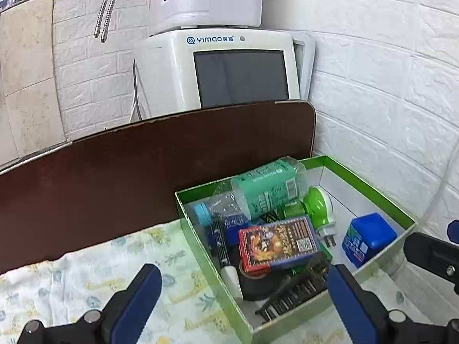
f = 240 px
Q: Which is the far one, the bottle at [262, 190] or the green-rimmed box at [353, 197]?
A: green-rimmed box
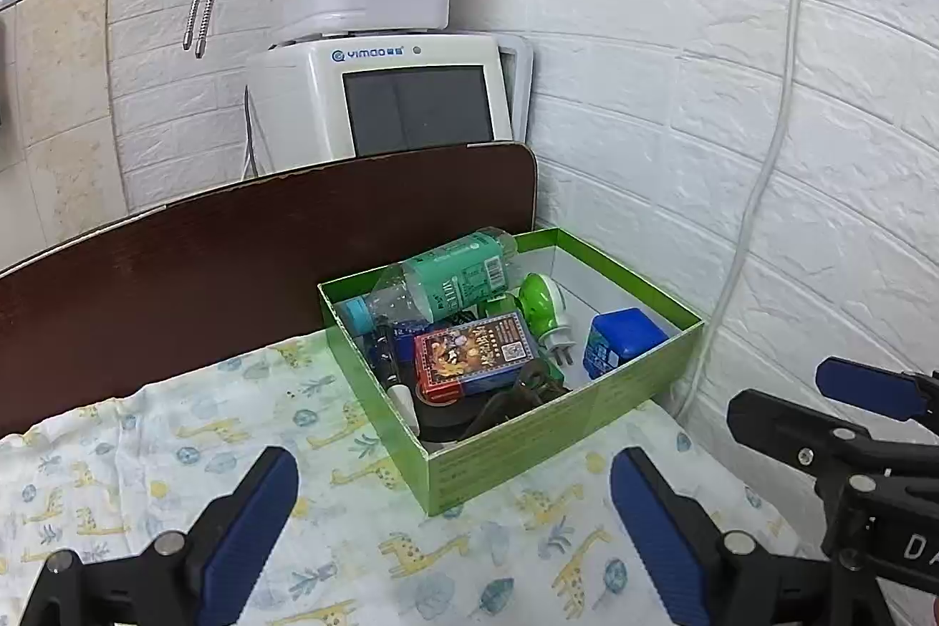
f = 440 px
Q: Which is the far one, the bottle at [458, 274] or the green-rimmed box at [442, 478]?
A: bottle
